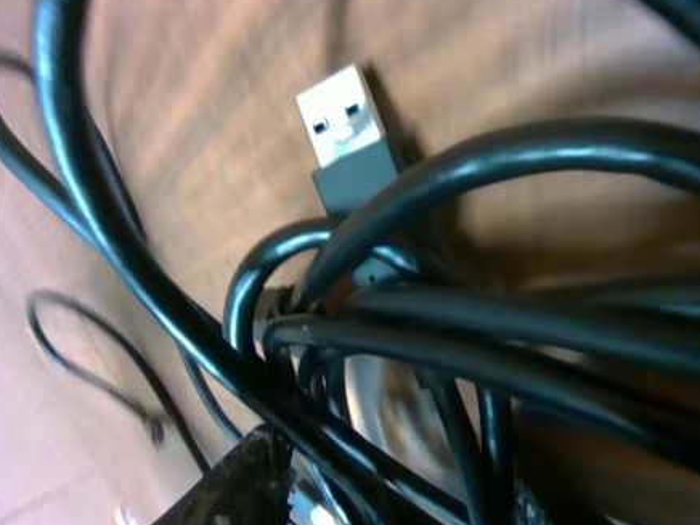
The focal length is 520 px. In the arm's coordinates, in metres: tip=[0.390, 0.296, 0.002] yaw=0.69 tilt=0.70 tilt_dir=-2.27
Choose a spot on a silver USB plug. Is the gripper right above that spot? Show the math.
Silver USB plug: pixel (336, 105)
Spot straight below the gripper: (397, 454)
Error right in the picture ≈ -0.020 m
Error up in the picture ≈ 0.058 m
Picture right, in the arm's axes = (cos(yaw), sin(yaw)) = (cos(0.69), sin(0.69)) = (0.771, 0.637)
Picture up, in the arm's axes = (-sin(yaw), cos(yaw)) = (-0.637, 0.771)
Move = error right · picture right + error up · picture up = -0.020 · (0.771, 0.637) + 0.058 · (-0.637, 0.771) = (-0.052, 0.032) m
New position = tip + move = (0.390, 0.296) + (-0.052, 0.032) = (0.338, 0.328) m
Distance to move = √((-0.052)² + 0.032²) = 0.061 m
Lined up (within 0.02 m)? 0.061 ≥ 0.02, so no
